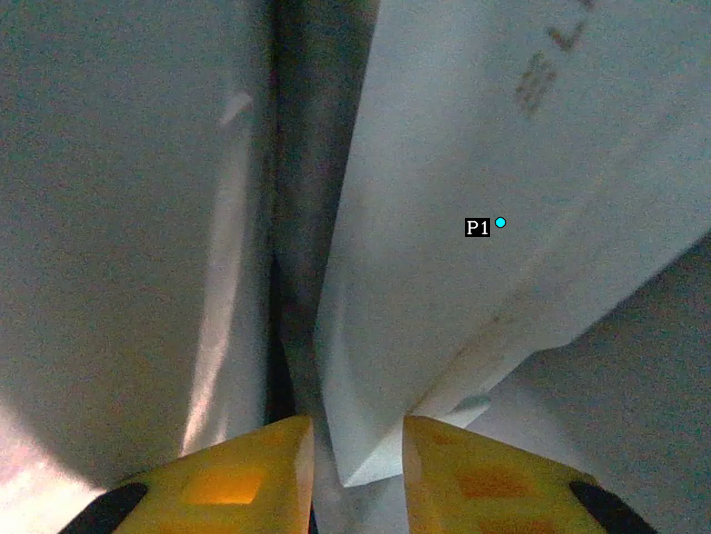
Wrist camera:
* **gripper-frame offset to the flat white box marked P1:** right: 2 cm, then up: 5 cm, then back: 1 cm
